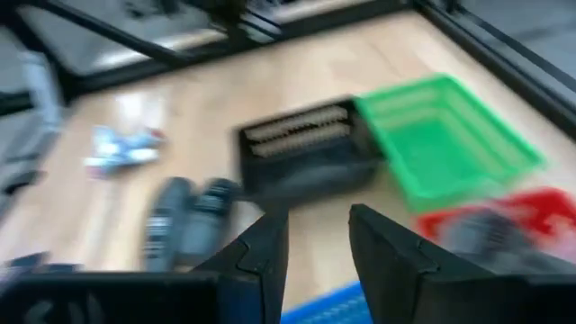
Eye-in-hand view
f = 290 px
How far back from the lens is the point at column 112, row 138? Somewhere near 440 mm.
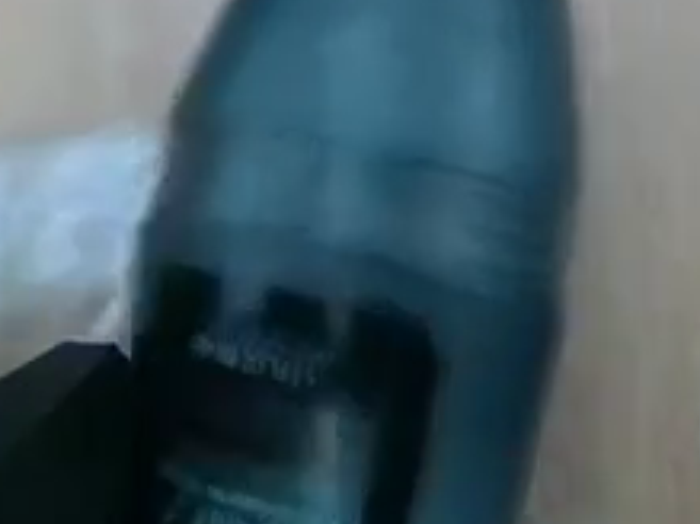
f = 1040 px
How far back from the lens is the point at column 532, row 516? Somewhere near 131 mm.
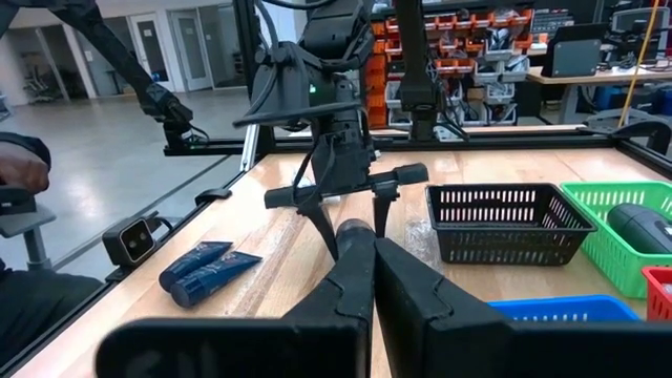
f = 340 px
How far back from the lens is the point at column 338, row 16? Somewhere near 365 mm.
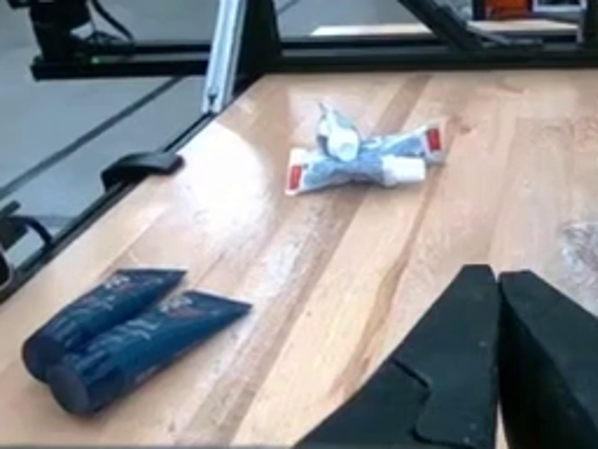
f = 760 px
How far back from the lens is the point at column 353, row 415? Somewhere near 65 mm.
